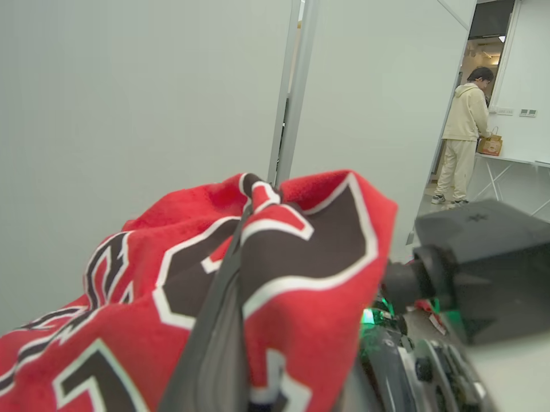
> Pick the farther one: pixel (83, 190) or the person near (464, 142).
the person near (464, 142)
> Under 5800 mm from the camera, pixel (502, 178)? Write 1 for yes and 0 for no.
1
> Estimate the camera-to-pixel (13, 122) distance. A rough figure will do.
396 mm
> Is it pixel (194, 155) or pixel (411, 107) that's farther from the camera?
pixel (411, 107)
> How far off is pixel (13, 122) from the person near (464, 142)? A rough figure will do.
3860 mm
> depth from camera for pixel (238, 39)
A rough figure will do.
591 mm
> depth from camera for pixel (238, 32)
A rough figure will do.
587 mm
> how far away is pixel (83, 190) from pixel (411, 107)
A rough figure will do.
1173 mm
